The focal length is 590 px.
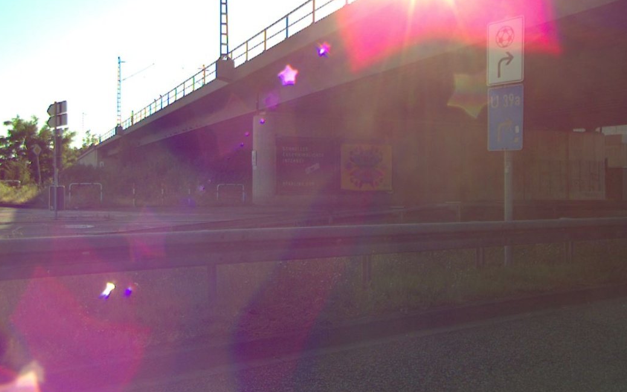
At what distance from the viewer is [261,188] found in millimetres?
30511

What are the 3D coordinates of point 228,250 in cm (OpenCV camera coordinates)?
(-77, 47, 535)

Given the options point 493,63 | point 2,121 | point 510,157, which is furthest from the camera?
point 2,121

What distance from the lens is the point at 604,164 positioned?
160 feet

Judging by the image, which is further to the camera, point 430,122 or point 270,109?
point 430,122

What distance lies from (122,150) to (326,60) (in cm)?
4811

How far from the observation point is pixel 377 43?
70.6ft

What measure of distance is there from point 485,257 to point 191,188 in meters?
25.4

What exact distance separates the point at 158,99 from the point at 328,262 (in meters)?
42.0

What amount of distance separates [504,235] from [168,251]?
479cm

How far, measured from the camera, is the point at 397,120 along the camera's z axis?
116 ft

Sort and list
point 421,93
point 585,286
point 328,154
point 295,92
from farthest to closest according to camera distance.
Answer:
1. point 328,154
2. point 421,93
3. point 295,92
4. point 585,286

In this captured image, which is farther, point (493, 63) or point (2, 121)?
point (2, 121)

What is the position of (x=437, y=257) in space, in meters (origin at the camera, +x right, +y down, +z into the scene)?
(1.73, 0.84, 8.96)

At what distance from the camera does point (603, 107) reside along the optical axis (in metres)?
36.2

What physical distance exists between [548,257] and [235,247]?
5.99 meters

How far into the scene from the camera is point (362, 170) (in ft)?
111

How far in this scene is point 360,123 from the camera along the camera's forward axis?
33.8 meters

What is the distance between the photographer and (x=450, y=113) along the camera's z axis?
124 feet

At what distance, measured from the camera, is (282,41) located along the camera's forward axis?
2348 cm

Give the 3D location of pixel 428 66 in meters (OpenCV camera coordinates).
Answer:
(3.92, -4.34, 21.32)

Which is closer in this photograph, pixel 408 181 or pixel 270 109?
pixel 270 109

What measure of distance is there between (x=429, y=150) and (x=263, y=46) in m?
14.7
